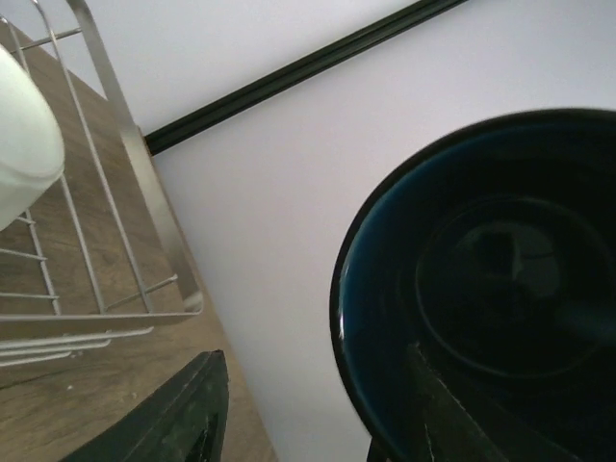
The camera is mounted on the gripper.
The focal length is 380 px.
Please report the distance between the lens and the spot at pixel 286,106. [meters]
0.734m
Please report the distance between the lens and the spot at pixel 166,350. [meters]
0.410m
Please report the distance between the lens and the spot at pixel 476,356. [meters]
0.135m
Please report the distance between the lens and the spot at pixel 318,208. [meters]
0.690m
